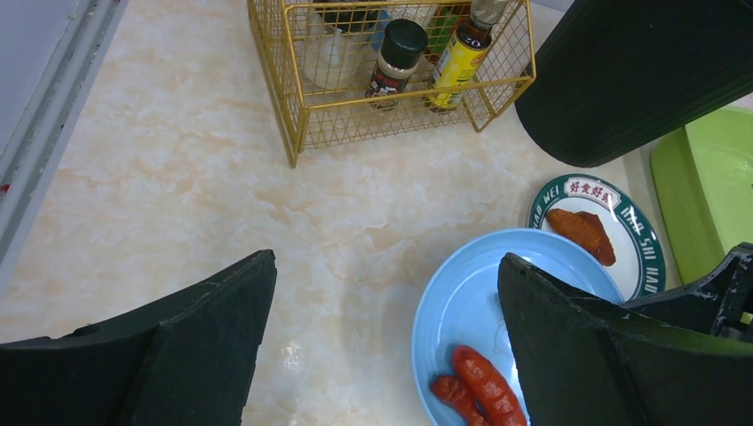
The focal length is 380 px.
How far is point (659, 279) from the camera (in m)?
0.48
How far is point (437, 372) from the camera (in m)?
0.33
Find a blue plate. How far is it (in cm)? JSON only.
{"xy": [458, 314], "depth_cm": 34.8}
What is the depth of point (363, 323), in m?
0.39
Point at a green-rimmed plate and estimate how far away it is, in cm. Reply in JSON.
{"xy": [576, 193], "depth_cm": 50.8}
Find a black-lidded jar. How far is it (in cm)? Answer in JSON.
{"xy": [406, 39], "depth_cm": 34.5}
